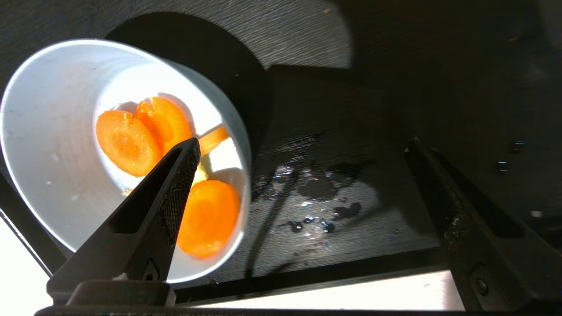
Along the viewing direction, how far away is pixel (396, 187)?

The depth is 16.9 centimetres.

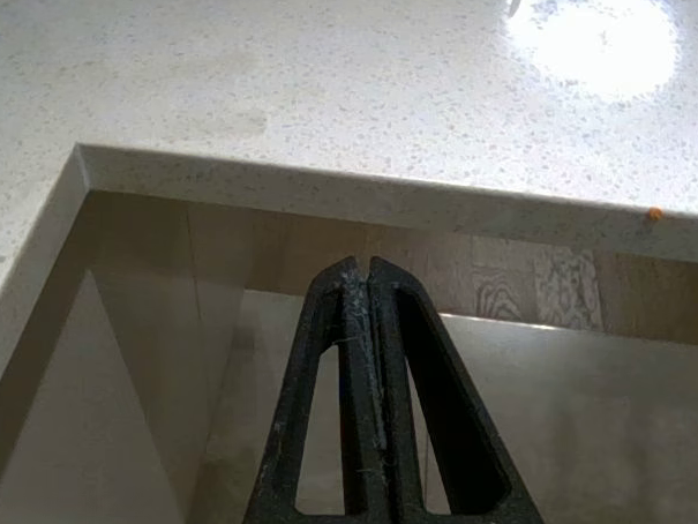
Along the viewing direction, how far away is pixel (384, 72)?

The depth is 54.3 centimetres.

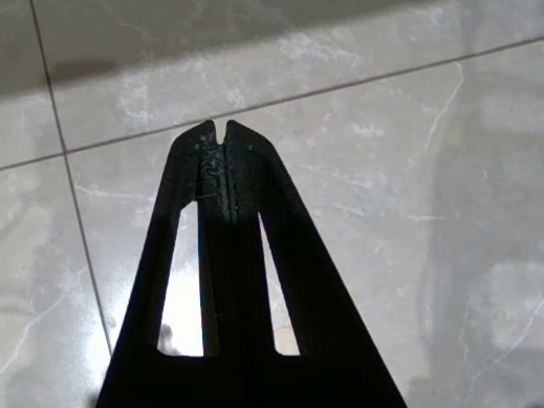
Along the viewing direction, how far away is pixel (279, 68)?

The depth is 78.1 centimetres.

